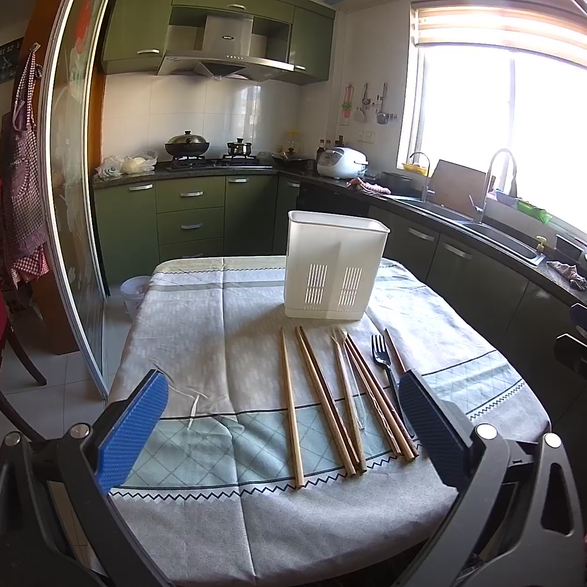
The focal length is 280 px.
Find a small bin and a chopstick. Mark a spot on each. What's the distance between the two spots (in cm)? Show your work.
Small bin: pixel (333, 251), depth ≈ 38.4 cm
Chopstick: pixel (286, 363), depth ≈ 35.0 cm
Offset across the image ≈ 16.4 cm
Depth offset = 38.4 - 35.0 = 3.4 cm
Straight-line distance = sqrt(offset across the image^2 + depth offset^2) = sqrt(16.4^2 + 3.4^2) = 16.7 cm
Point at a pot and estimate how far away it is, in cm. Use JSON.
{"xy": [183, 145], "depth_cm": 158.0}
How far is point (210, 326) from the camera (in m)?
0.407
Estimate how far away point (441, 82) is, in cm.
119.9
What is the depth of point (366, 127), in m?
1.716
